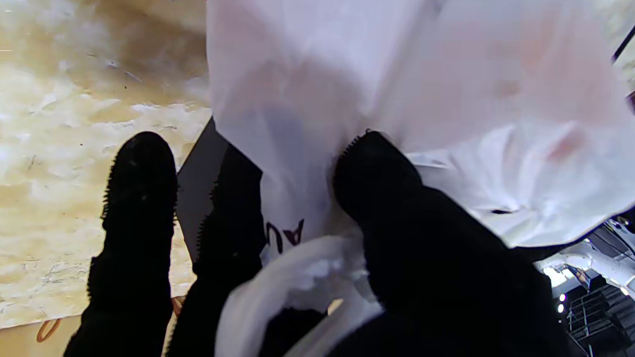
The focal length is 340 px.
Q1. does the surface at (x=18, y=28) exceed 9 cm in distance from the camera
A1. yes

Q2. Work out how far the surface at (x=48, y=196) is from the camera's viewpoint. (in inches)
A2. 8.5 in

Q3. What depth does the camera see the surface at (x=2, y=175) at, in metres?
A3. 0.186 m

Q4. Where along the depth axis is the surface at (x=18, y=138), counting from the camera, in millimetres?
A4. 173 mm

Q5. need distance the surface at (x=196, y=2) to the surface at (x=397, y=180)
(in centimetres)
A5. 14.7 cm

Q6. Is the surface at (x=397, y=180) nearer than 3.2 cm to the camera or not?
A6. no

